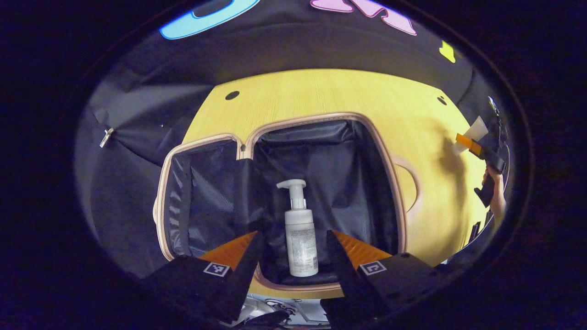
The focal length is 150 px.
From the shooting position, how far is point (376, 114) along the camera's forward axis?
0.334 m

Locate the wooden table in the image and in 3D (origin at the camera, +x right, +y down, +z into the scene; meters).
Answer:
(321, 91), at (0.074, -0.263, 0.392)

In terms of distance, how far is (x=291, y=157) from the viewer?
0.293 m

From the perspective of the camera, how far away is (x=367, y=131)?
0.763ft

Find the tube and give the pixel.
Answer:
(474, 130)

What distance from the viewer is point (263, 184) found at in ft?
0.846

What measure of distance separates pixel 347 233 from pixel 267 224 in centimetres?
13.6

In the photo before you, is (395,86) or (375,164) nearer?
(375,164)

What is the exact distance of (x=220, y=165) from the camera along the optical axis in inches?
10.46

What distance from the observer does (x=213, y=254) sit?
83 mm

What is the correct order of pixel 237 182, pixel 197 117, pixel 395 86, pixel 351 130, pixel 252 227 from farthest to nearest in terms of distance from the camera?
pixel 197 117, pixel 395 86, pixel 351 130, pixel 237 182, pixel 252 227

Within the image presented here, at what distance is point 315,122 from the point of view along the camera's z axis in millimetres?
260

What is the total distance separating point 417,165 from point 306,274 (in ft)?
1.115

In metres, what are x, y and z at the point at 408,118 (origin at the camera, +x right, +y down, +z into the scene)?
(0.324, -0.162, 0.314)

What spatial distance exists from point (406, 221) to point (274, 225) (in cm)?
21.3

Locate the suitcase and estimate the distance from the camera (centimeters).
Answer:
(279,137), 27.9 centimeters

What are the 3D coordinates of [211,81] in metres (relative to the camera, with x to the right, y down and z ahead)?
(-0.364, -0.421, 0.447)

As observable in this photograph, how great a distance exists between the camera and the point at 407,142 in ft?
0.945

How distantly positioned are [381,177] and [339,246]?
14.8 centimetres

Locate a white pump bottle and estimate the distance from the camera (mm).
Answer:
(300, 233), 197 mm
